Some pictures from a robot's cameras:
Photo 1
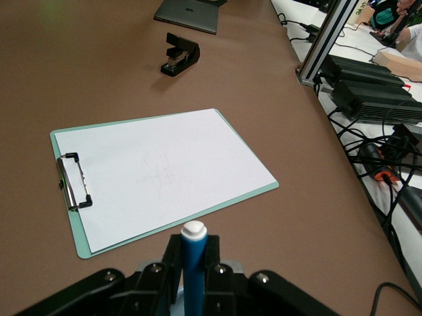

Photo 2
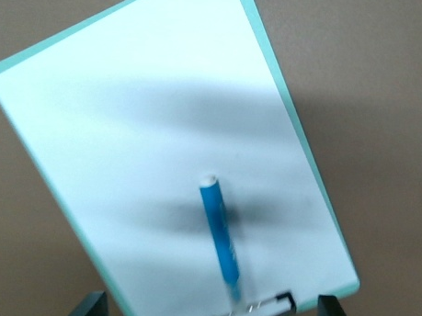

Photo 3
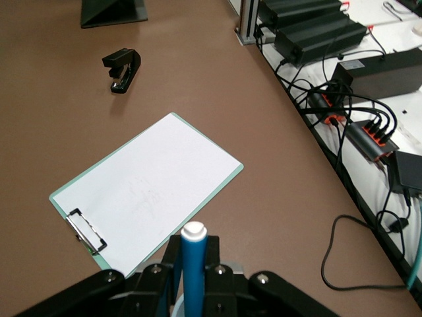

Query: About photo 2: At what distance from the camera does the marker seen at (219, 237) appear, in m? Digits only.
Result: 0.306
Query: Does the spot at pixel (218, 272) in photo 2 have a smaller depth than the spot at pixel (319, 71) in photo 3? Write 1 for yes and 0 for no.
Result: 1
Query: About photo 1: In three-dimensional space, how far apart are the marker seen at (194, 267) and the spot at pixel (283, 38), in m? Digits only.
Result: 1.059
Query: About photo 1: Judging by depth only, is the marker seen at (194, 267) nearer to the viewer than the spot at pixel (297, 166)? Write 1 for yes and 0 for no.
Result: 1
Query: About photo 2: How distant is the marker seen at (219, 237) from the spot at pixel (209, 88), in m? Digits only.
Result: 0.126
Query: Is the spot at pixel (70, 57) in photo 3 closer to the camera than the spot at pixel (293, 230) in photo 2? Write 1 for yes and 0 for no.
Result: 0
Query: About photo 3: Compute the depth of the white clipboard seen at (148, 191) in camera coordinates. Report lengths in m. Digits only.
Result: 0.479
